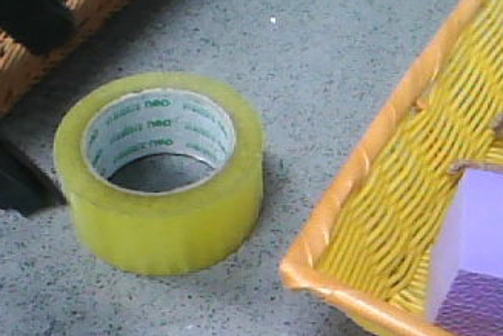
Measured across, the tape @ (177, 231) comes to 104 mm.
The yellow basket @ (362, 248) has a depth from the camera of 343 mm.
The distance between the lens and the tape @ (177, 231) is 377 mm.
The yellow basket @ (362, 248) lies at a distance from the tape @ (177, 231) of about 90 mm.
